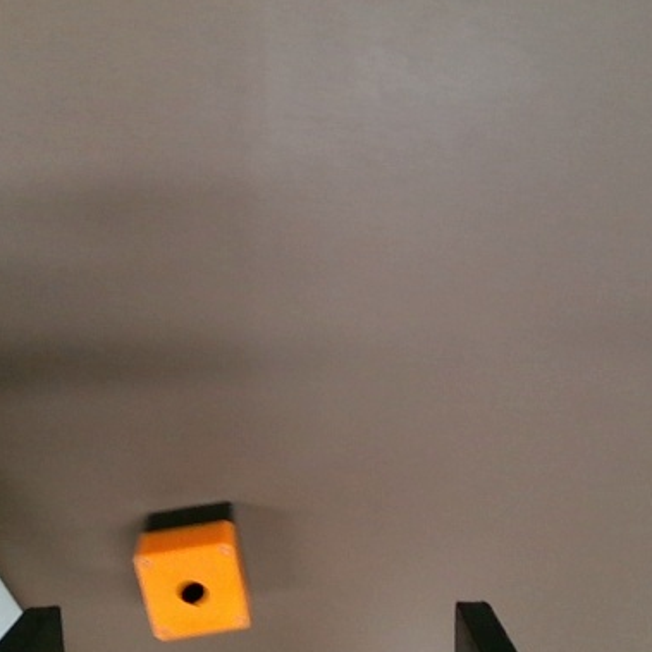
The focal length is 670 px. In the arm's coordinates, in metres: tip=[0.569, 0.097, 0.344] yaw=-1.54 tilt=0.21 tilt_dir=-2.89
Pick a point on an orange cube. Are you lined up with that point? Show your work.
Orange cube: pixel (193, 582)
Going straight down, the gripper lands at: (261, 301)
Offset right in the picture ≈ -0.057 m
Offset up in the picture ≈ -0.206 m
Picture right, in the arm's axes = (cos(yaw), sin(yaw)) = (cos(-1.54), sin(-1.54)) = (0.031, -1.000)
Picture up, in the arm's axes = (-sin(yaw), cos(yaw)) = (1.000, 0.031)
Move = offset right · picture right + offset up · picture up = -0.057 · (0.031, -1.000) + (-0.206) · (1.000, 0.031) = (-0.208, 0.051) m
Target = tip + move = (0.569, 0.097) + (-0.208, 0.051) = (0.361, 0.148) m
Length of the move = √((-0.208)² + 0.051²) = 0.214 m
Lined up (within 0.02 m)? 0.214 ≥ 0.02, so no
